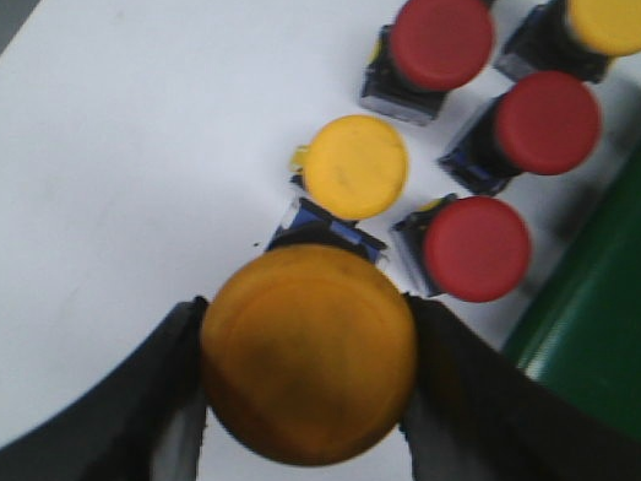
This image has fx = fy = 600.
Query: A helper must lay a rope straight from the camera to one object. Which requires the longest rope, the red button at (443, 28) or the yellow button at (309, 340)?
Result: The red button.
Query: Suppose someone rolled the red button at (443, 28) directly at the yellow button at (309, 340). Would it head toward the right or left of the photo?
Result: Left.
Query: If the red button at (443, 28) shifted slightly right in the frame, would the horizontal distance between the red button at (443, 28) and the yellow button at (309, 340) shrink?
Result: No.
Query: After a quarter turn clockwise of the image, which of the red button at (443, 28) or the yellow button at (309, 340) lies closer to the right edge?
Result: The red button.
